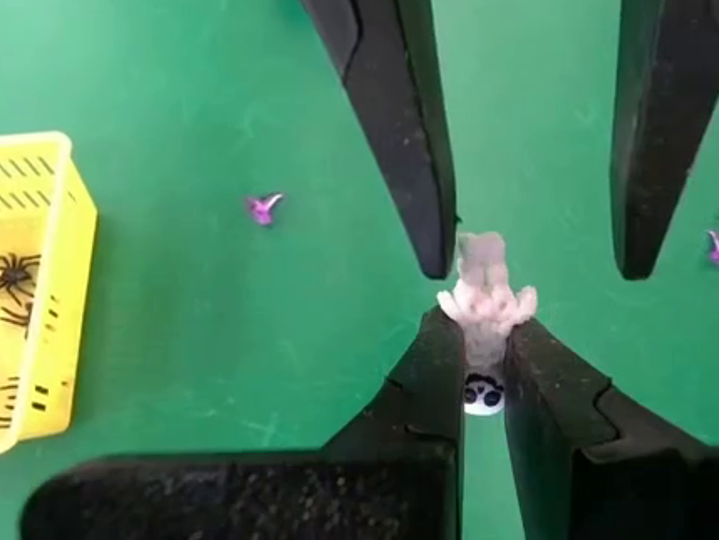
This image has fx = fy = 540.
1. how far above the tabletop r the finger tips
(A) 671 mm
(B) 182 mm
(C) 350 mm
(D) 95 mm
B
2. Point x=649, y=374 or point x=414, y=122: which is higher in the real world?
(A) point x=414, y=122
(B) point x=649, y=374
A
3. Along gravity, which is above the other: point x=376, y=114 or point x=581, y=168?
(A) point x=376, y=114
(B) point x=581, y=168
A
